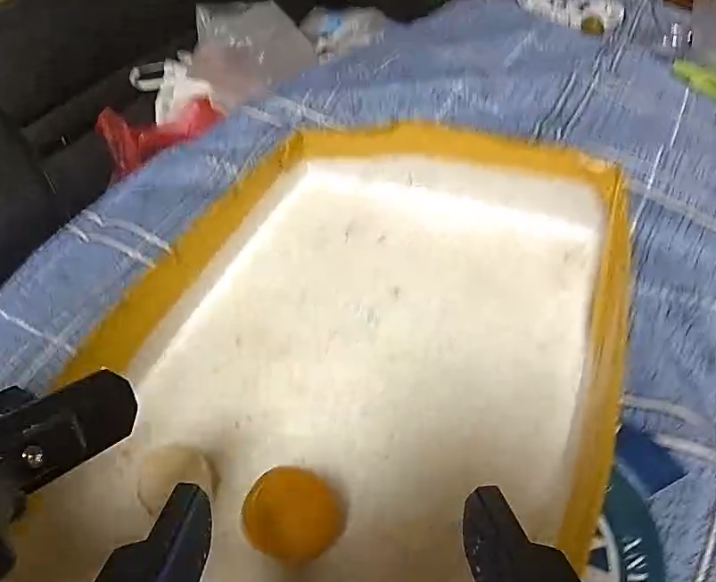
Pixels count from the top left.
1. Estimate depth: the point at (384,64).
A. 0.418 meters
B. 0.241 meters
A. 0.418 meters
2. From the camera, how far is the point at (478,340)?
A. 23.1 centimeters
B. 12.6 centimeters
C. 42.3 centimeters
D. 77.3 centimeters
A. 23.1 centimeters
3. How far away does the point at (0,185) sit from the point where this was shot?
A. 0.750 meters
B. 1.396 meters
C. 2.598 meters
A. 0.750 meters
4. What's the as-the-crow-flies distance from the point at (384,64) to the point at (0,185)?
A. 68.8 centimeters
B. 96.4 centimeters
A. 68.8 centimeters
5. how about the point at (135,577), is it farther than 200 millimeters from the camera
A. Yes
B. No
B. No
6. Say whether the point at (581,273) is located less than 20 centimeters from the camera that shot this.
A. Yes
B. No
B. No
